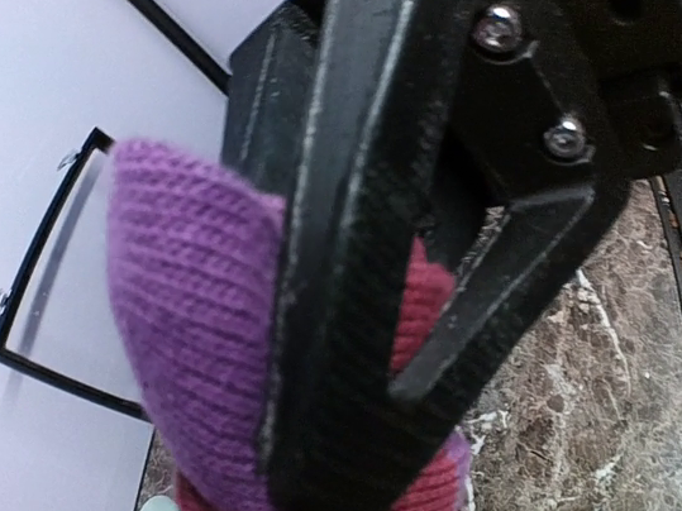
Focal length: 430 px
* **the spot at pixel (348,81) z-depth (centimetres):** 5
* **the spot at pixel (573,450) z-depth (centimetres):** 32
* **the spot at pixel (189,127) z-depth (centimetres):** 83
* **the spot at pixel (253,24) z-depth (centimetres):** 80
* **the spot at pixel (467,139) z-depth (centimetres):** 7
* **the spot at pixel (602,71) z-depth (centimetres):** 6
